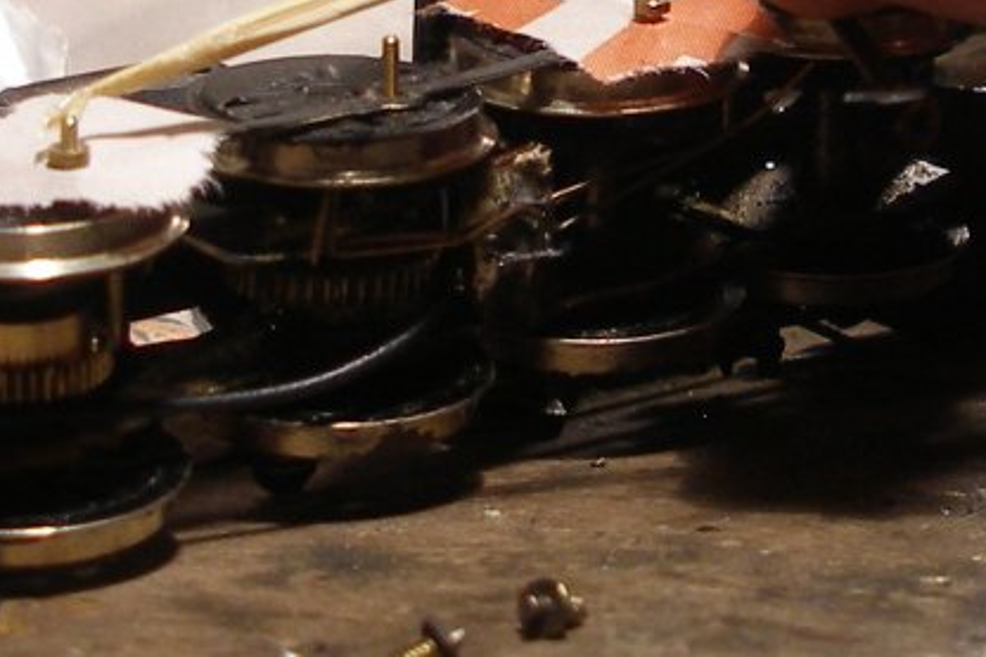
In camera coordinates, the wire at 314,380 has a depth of 0.200 metres.
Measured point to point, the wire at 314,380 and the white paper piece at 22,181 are 0.020 metres apart.
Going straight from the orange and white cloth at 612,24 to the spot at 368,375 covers 0.030 metres.
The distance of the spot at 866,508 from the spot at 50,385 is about 0.049 metres.
